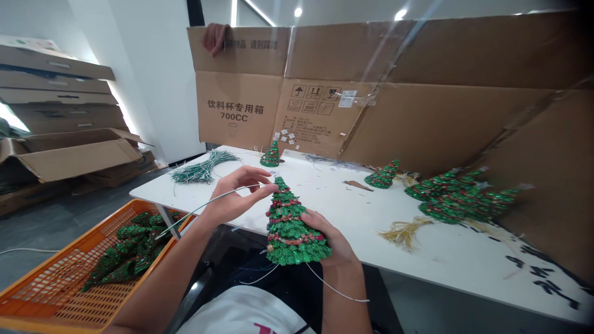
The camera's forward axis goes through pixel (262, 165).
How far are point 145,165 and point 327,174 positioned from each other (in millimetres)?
1829

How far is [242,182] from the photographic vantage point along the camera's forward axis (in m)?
0.299

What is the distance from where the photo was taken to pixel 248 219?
1.290ft

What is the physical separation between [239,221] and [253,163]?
41.3 centimetres

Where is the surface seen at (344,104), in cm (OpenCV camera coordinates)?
(35.5, -35.2, 62.6)

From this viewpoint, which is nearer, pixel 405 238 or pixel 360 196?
pixel 405 238

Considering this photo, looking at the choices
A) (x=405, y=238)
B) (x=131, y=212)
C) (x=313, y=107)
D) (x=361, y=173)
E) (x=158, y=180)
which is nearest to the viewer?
(x=405, y=238)

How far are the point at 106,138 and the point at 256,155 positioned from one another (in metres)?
1.663

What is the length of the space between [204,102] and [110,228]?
1.077m

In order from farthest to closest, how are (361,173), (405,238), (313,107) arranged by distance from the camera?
(361,173)
(313,107)
(405,238)

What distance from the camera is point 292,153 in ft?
3.004

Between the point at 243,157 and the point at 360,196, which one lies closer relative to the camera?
the point at 360,196

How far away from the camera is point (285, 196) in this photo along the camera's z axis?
0.836 ft

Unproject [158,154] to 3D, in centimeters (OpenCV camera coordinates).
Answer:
(-129.4, -18.6, 181.4)

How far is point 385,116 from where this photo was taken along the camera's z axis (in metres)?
0.611

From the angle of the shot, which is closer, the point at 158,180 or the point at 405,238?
the point at 405,238

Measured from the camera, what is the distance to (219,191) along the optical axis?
0.785 ft

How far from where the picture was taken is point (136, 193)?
0.456 metres

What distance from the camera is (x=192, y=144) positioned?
187.3cm

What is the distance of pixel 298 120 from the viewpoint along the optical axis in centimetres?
73.6

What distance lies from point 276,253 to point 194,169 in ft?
1.573

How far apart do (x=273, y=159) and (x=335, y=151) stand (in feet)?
1.051

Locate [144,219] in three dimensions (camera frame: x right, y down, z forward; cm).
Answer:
(-74.4, 44.9, 92.4)
